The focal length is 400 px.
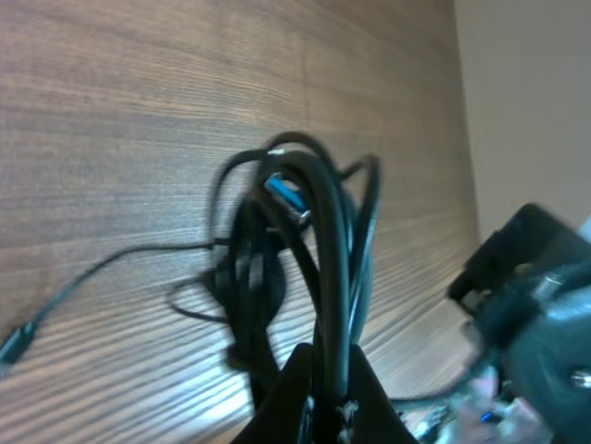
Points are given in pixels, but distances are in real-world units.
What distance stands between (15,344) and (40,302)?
0.02 metres

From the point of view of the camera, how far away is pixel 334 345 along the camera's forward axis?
0.08 meters

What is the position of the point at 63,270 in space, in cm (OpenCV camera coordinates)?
(-13.6, 2.9, 24.7)

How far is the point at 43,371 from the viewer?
23.6 cm

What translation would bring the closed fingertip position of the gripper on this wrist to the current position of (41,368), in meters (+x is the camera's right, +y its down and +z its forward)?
(-0.150, 0.048, 0.141)

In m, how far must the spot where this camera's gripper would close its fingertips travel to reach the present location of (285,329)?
0.28

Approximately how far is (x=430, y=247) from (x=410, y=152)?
148mm

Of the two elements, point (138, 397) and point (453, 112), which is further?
point (453, 112)

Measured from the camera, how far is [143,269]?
11.04 inches

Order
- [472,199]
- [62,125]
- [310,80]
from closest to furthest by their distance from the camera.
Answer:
[62,125]
[310,80]
[472,199]

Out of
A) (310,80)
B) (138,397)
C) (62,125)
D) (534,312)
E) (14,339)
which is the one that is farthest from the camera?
(310,80)

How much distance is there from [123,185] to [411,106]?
17.48 inches

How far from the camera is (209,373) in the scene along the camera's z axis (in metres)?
0.31

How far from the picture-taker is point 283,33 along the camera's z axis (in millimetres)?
395

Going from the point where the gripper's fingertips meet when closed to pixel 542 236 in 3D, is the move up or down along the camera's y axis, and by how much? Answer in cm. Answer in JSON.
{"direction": "up", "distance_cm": 2.8}

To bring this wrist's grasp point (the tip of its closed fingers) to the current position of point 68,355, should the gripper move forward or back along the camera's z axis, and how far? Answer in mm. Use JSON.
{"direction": "forward", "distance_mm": 150}

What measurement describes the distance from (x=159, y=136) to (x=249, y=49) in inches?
4.98

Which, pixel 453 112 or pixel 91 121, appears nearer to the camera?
pixel 91 121

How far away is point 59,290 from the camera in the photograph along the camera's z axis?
0.24m

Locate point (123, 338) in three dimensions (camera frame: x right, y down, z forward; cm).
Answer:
(-11.1, 7.6, 26.8)

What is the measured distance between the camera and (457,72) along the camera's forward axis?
72.9 centimetres

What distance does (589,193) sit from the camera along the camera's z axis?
0.63 metres

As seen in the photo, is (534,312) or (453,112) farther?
(453,112)

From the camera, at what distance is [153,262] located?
0.938 feet

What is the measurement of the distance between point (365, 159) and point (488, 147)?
408 mm

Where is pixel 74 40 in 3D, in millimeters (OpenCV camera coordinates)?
(-137, -113, 260)

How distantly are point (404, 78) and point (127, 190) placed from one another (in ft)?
1.45
